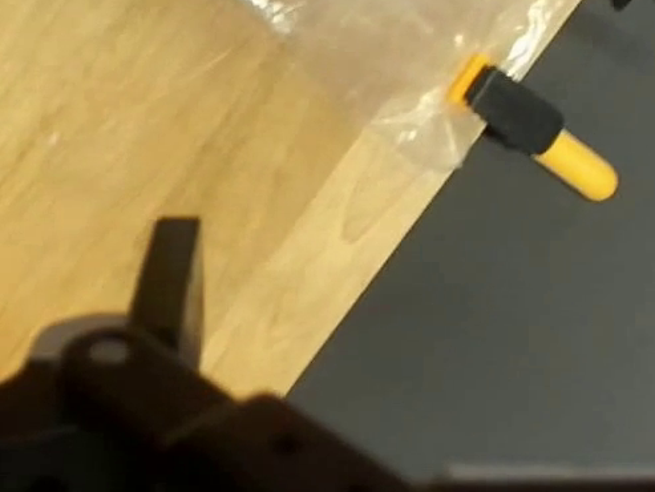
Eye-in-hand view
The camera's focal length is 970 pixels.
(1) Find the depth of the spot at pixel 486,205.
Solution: approximately 1.151 meters
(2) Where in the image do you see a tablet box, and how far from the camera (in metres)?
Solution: This photo doesn't show any tablet box.
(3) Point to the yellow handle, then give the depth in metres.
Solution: 579,166, 0.620 meters
